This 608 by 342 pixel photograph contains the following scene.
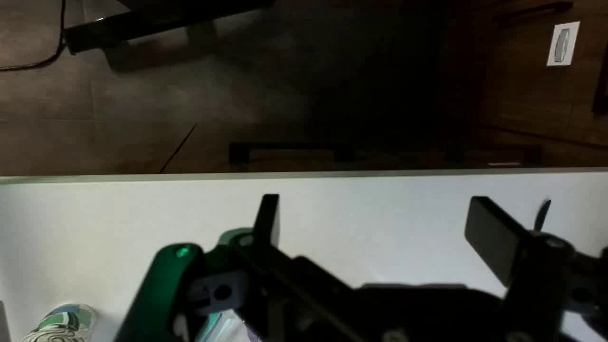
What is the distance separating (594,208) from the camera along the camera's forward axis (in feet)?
2.035

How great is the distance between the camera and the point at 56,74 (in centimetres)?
112.4

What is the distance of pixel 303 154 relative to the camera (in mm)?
627

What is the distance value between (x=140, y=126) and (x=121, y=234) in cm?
87.3

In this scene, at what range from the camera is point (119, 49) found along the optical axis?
1.146 meters

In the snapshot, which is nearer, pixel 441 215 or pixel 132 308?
pixel 132 308

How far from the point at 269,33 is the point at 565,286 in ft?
4.204

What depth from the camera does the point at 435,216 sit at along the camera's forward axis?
0.552 m

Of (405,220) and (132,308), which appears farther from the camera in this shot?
(405,220)

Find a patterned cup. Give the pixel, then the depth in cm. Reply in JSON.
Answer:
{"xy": [64, 325], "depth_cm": 41.7}

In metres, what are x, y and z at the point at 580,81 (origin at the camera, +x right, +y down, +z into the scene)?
(0.575, -0.190, 0.732)

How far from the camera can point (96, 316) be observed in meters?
0.476

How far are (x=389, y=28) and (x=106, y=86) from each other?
103.2 centimetres

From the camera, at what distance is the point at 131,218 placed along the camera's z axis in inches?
17.85

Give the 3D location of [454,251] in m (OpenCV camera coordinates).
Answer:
(0.245, 0.132, 0.577)

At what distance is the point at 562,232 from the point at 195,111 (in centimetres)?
111.1

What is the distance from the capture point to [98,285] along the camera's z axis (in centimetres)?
46.6

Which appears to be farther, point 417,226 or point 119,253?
point 417,226
